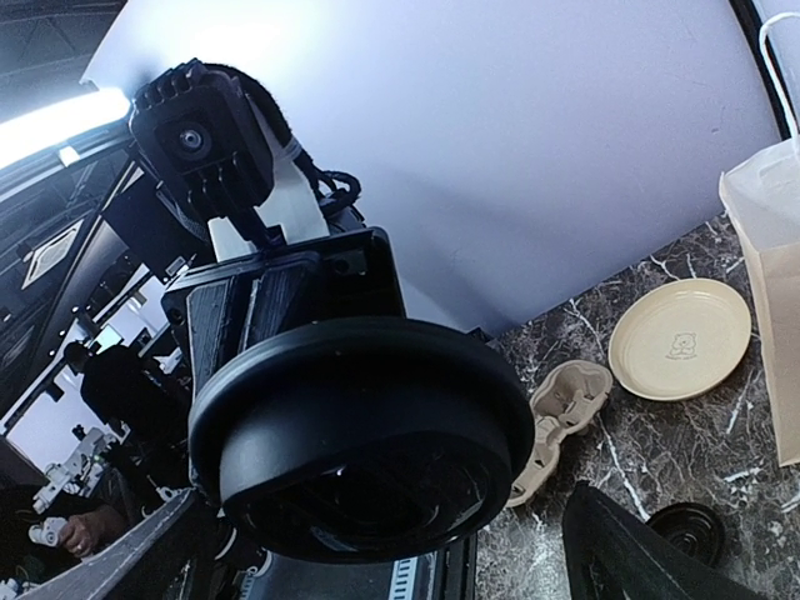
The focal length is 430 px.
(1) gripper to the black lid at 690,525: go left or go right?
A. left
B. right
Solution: B
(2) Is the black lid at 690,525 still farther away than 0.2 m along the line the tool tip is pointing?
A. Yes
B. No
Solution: B
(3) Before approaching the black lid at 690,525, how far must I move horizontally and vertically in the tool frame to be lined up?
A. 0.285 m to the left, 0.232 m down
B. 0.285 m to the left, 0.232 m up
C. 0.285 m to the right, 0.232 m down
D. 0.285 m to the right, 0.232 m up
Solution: C
